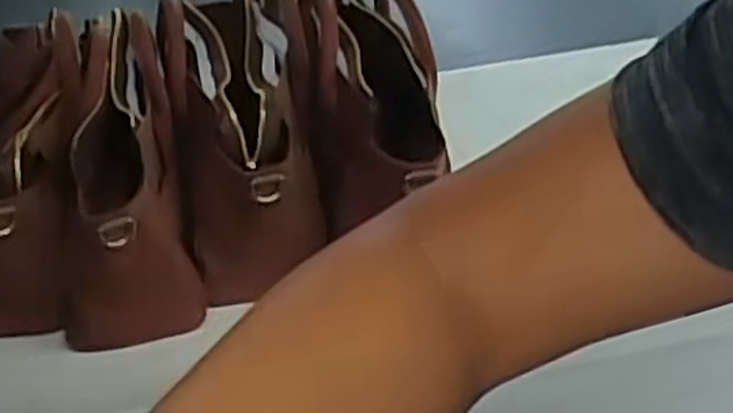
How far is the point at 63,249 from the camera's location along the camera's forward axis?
727mm

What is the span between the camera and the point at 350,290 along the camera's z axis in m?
0.35

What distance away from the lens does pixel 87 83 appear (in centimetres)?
76.5

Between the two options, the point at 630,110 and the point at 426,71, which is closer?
the point at 630,110

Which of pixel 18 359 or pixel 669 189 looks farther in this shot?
pixel 18 359

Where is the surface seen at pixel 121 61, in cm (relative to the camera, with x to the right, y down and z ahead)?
(-20.9, -12.3, 75.8)

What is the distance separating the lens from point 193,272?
79.8 centimetres

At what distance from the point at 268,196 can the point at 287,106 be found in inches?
2.98

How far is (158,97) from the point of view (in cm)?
74.4

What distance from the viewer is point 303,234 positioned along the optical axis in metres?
0.83

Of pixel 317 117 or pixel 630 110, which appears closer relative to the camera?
pixel 630 110

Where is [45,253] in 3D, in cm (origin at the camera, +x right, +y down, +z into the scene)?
(-26.1, 3.9, 72.5)

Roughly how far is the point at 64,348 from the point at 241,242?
0.18 m

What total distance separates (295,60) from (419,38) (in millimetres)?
109

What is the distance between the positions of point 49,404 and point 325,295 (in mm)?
483

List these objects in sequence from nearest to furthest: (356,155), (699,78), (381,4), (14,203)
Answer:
(699,78), (14,203), (356,155), (381,4)

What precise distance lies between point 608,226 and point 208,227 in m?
0.51

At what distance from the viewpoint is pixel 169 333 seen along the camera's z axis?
81.8 cm

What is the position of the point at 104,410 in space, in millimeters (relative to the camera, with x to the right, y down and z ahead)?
(-213, 166, 738)

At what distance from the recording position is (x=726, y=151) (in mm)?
293

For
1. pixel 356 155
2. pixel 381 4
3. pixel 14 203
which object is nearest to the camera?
pixel 14 203

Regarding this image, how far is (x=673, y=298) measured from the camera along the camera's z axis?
34.2 centimetres

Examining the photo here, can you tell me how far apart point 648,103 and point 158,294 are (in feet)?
1.86
